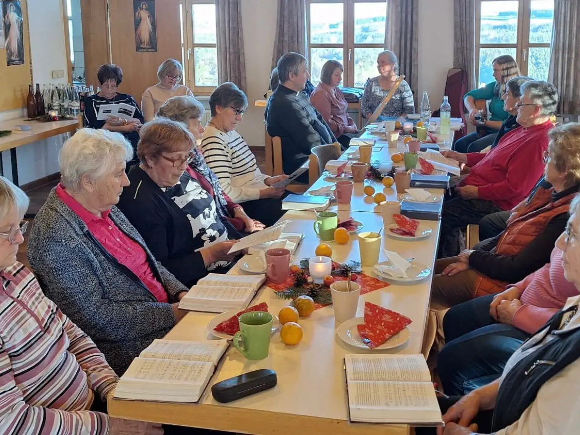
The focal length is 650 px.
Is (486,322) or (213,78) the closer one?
(486,322)

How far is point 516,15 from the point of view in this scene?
7484 mm

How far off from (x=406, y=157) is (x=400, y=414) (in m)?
2.47

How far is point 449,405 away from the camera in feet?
5.92

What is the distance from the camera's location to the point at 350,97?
25.2ft

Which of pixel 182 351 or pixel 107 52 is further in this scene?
pixel 107 52

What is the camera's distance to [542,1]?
7.38 metres

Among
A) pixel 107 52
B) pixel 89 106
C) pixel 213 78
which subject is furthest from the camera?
pixel 213 78

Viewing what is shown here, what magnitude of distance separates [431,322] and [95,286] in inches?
39.7

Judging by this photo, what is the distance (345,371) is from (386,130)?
382cm

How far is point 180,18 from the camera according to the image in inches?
291

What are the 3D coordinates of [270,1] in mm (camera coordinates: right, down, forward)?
(-233, -2641, 7959)

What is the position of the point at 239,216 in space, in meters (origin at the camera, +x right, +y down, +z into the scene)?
(-0.25, -0.01, 3.30)

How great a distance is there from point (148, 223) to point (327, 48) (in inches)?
239

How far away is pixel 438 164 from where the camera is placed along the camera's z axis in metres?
3.81

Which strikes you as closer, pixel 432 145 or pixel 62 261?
pixel 62 261

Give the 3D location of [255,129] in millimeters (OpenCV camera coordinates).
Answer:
(-444, -1144, 8502)

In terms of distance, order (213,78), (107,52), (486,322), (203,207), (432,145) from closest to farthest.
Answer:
(486,322), (203,207), (432,145), (107,52), (213,78)

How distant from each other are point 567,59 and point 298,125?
414 cm

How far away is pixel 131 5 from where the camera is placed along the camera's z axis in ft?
22.6

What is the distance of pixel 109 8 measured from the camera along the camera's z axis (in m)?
6.93

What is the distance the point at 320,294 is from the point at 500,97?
449cm

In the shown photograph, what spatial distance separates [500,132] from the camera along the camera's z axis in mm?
4932
